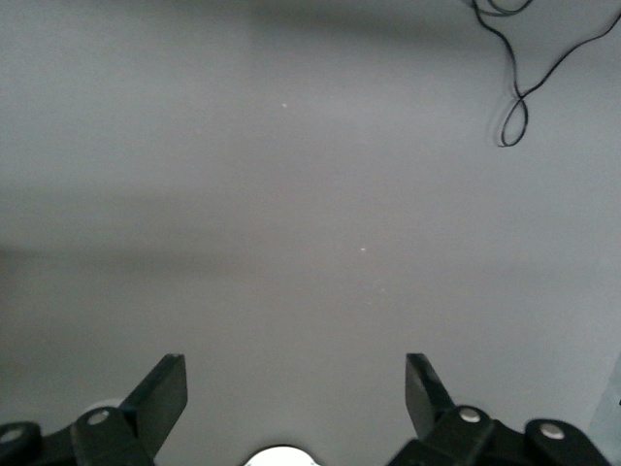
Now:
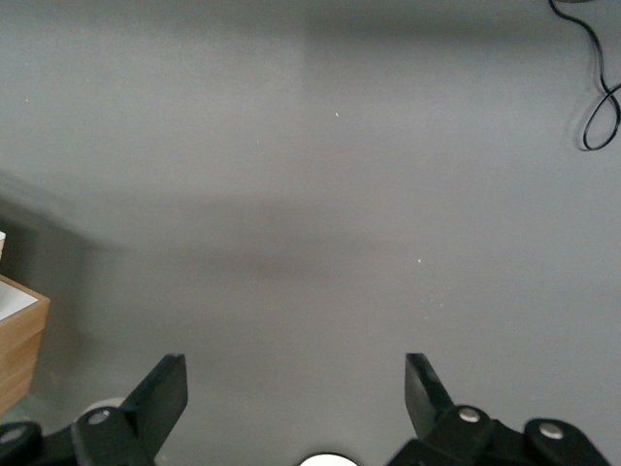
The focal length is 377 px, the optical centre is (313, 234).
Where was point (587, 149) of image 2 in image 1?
[504, 145]
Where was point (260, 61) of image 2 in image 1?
[201, 43]
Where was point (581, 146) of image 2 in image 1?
[499, 142]
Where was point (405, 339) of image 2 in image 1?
[351, 326]
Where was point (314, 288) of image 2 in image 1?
[260, 283]
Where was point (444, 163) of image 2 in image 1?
[386, 156]
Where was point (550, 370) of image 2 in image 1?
[472, 339]
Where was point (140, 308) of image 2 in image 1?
[55, 320]
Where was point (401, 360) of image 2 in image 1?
[345, 346]
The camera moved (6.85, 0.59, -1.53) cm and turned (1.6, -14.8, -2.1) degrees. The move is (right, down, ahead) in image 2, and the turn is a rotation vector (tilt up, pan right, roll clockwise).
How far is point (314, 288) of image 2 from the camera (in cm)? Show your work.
Same point in image 1: (260, 283)
Lens distortion: small
Corrected for the turn = (260, 283) rotated by (-1.6, 14.8, 2.1) degrees = (356, 293)
Disparity in x = 356 - 314 = 42 px
Pixels from centre = 356 - 313 = 43 px
Depth = (focal length × move right - pixels from centre × move ahead) / disparity = (377 × 6.85 - 43 × (-1.53)) / 42 = (2582.45 - (-65.79)) / 42 = 2648.24 / 42 = 63.1 cm
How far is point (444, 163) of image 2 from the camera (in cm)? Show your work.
Same point in image 1: (386, 156)
Lens distortion: small
Corrected for the turn = (386, 156) rotated by (-1.6, 14.8, 2.1) degrees = (497, 165)
Disparity in x = 497 - 444 = 53 px
Pixels from centre = 497 - 313 = 184 px
Depth = (focal length × move right - pixels from centre × move ahead) / disparity = (377 × 6.85 - 184 × (-1.53)) / 53 = (2582.45 - (-281.52)) / 53 = 2863.97 / 53 = 54.0 cm
